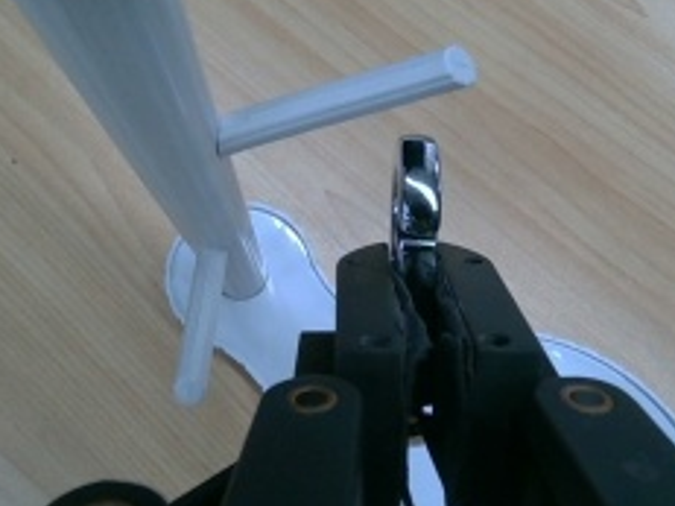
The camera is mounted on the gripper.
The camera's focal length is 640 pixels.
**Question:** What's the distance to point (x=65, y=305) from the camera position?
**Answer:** The depth is 10.1 inches.

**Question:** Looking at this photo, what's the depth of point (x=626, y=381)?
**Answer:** 9.7 inches from the camera.

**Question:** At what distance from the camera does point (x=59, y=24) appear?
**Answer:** It's 3.1 inches away.

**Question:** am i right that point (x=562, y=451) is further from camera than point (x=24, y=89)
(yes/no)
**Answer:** no

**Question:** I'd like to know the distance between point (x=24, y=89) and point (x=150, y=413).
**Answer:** Close to 5.9 inches.

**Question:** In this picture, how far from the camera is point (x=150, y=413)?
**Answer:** Maybe 9.7 inches.

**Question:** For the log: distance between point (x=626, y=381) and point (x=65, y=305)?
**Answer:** That's roughly 8.8 inches.

